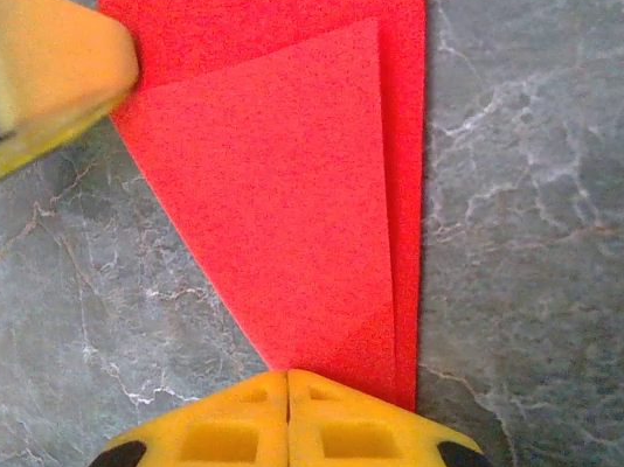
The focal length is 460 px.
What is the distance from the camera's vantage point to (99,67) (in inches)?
4.19

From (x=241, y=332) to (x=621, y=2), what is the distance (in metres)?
0.089

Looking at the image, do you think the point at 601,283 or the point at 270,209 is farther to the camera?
the point at 270,209

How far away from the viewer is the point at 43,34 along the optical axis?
0.313 ft

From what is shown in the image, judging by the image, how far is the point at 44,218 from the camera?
0.493 feet

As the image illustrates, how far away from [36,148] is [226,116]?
2.31 inches

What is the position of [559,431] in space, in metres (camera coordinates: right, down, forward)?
(0.036, 0.029, 0.069)

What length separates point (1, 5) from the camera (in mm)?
88

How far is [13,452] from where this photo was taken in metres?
0.173

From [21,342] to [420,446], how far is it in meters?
0.159

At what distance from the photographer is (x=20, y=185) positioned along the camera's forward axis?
0.522 feet

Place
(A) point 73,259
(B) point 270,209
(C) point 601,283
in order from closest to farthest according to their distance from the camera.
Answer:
1. (C) point 601,283
2. (B) point 270,209
3. (A) point 73,259

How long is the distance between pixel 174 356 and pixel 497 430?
77 millimetres

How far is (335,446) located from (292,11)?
0.079 metres

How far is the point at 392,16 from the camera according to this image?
0.078m

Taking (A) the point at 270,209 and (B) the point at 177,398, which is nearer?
(A) the point at 270,209

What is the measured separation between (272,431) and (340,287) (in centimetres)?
2.9

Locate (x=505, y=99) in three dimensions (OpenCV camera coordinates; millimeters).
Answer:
(30, -21, 70)

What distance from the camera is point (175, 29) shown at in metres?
0.108

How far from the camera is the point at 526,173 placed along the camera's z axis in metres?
0.070

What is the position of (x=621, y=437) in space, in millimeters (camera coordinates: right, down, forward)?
(43, 28, 65)

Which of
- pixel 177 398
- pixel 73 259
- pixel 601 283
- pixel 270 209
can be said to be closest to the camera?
pixel 601 283

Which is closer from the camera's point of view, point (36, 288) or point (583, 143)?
point (583, 143)
